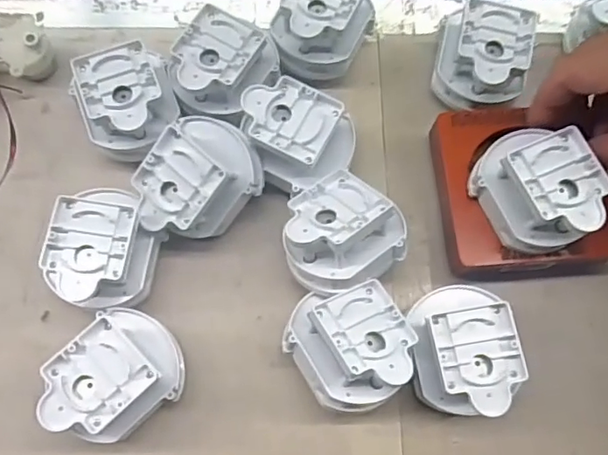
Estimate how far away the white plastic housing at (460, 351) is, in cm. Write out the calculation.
Edges: (466, 284), (466, 416)
Actual size: about 7.4 cm
Size in pixels = 416 - 284 = 132 px
Focal length: about 560 px
Distance from the camera = focal length * actual size / size in pixels = 560 * 7.4 / 132 = 31.4 cm
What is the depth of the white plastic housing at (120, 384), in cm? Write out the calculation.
Edges: (39, 374), (185, 374)
Actual size: about 7.9 cm
Size in pixels = 185 - 39 = 146 px
Distance from the camera = focal length * actual size / size in pixels = 560 * 7.9 / 146 = 30.3 cm
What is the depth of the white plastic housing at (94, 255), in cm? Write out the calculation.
Edges: (44, 237), (167, 237)
Actual size: about 7.1 cm
Size in pixels = 167 - 44 = 123 px
Distance from the camera = focal length * actual size / size in pixels = 560 * 7.1 / 123 = 32.3 cm
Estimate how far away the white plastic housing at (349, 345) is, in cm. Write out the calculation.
Edges: (309, 293), (385, 401)
Actual size: about 7.4 cm
Size in pixels = sqrt((385 - 309)^2 + (401 - 293)^2) = 132 px
Distance from the camera = focal length * actual size / size in pixels = 560 * 7.4 / 132 = 31.4 cm
